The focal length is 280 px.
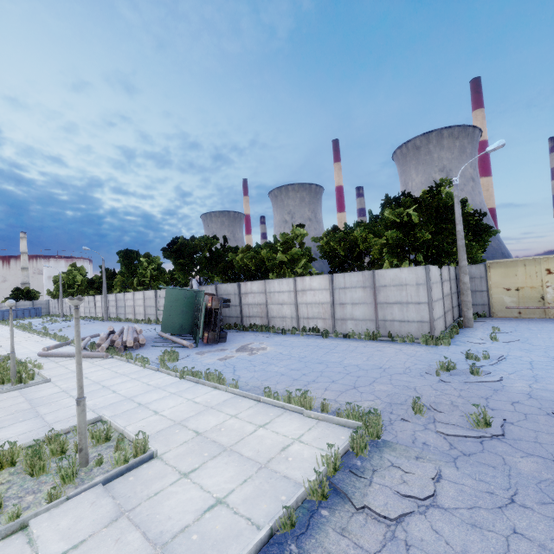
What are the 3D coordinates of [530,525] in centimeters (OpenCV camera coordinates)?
(323, 318, 354)

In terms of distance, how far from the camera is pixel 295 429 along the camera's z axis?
20.6 feet

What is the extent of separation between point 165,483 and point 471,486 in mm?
4951

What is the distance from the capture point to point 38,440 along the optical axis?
5.88 meters

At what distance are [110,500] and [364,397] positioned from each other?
6.07 metres

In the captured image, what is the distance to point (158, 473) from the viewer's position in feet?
16.7

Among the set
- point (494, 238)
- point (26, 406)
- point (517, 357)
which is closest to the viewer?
point (26, 406)

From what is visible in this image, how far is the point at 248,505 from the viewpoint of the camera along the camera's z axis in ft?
13.8

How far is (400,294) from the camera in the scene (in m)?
14.8

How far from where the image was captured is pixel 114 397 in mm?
9070

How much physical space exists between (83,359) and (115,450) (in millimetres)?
11798

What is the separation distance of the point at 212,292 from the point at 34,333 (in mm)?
20113

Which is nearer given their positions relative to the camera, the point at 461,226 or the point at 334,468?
the point at 334,468

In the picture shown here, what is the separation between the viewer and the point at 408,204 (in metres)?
17.1

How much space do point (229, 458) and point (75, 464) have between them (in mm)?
2809

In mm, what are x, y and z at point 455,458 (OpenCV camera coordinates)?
(3174, 3220, 4918)

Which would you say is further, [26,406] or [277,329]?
[277,329]

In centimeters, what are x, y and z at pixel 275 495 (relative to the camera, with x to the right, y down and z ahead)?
(-2, 343, 435)

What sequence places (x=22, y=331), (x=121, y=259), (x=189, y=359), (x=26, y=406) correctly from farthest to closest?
(x=121, y=259)
(x=22, y=331)
(x=189, y=359)
(x=26, y=406)

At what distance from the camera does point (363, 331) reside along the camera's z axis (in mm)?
16156

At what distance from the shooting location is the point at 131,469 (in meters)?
5.22

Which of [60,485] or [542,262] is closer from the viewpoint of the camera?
[60,485]

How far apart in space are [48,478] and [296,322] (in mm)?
15121
